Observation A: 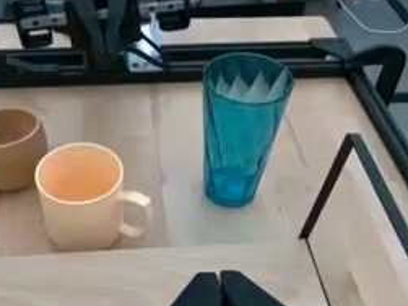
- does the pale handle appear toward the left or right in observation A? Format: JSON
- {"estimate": "left"}
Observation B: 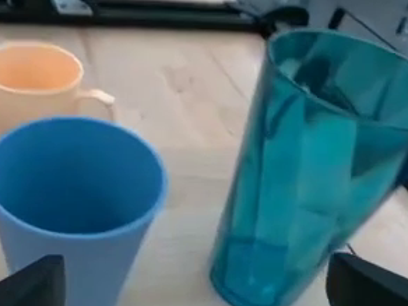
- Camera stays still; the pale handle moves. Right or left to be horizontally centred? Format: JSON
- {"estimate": "right"}
